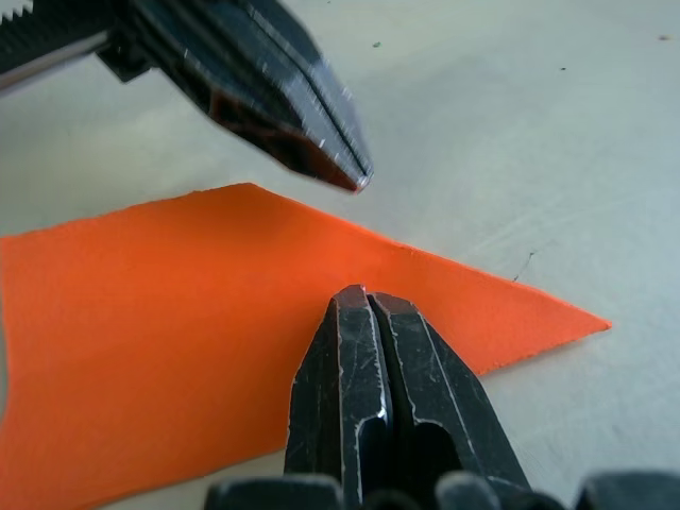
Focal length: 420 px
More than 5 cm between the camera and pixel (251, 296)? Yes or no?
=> Yes
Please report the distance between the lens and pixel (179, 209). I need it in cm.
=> I'd say 12.6 cm.
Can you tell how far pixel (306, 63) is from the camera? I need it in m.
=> The depth is 0.097 m.
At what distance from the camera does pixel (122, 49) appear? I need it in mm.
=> Looks like 115 mm.
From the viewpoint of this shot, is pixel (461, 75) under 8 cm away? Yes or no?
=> No
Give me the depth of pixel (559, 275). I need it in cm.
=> Pixel (559, 275) sits about 11.3 cm away.
